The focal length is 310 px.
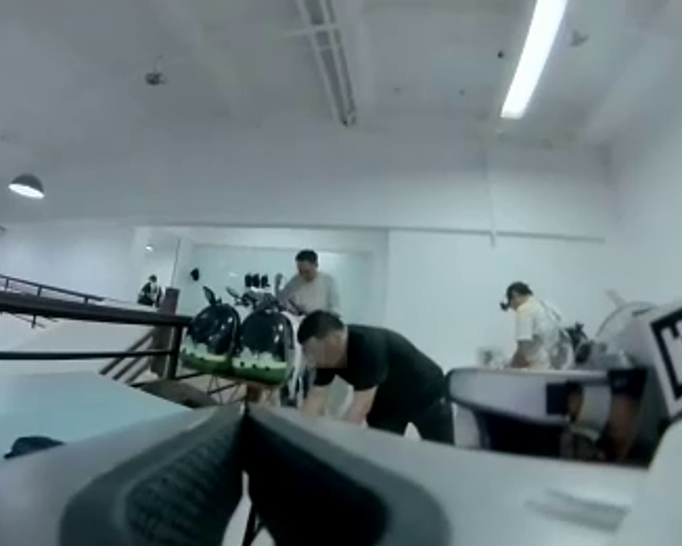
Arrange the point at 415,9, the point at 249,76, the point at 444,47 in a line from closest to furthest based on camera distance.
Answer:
the point at 415,9
the point at 444,47
the point at 249,76

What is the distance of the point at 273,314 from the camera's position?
5.864ft

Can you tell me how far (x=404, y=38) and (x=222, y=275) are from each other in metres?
4.63

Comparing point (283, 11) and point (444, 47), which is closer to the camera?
point (283, 11)

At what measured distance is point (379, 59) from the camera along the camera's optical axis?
9.007 feet

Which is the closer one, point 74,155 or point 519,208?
point 519,208

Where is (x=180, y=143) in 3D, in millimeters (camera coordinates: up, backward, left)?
(1845, -3778, 2157)

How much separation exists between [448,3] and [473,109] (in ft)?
4.69

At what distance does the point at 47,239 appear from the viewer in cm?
406.3

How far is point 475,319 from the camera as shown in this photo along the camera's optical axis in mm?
3223

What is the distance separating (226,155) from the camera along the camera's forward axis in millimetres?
3717

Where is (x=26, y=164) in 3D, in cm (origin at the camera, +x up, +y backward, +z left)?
(205.4, -374.4, 573.7)

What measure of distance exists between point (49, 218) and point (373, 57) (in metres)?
5.56

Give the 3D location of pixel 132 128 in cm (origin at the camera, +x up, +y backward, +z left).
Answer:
(218.4, -367.5, 297.4)

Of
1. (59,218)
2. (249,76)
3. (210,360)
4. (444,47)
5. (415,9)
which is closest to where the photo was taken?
(210,360)

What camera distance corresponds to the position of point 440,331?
127.79 inches

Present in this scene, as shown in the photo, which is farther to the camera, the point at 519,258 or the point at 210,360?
the point at 519,258

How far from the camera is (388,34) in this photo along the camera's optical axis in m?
2.44

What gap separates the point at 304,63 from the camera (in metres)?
2.85

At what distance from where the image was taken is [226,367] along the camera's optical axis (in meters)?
1.65

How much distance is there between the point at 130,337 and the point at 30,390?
112.26 inches

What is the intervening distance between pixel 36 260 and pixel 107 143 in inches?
106.57

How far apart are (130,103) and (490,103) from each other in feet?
14.22
